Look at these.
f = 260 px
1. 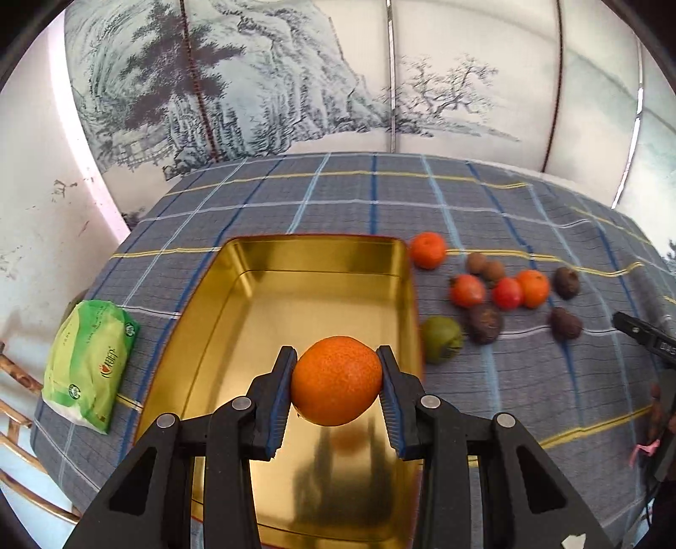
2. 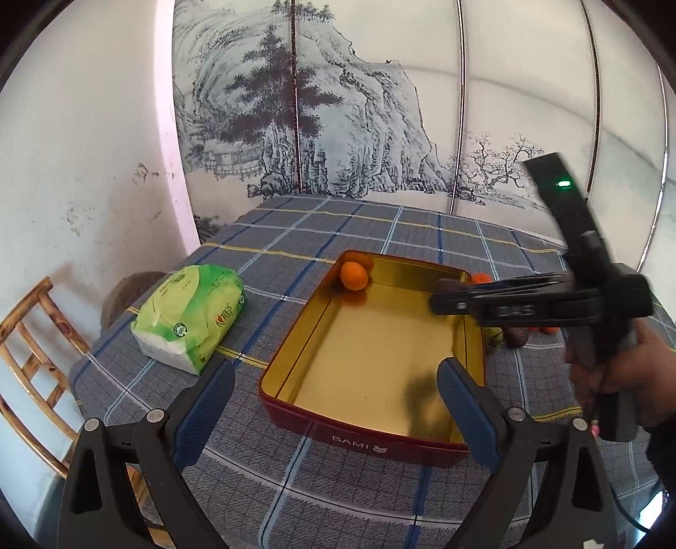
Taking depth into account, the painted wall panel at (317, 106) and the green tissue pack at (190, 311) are 69.0 cm apart.
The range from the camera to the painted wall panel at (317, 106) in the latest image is 63.5 cm.
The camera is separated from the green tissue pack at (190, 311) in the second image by 24.6 cm.
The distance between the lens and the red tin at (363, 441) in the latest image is 16.4 cm.
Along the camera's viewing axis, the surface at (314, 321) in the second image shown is 29.4 cm out.
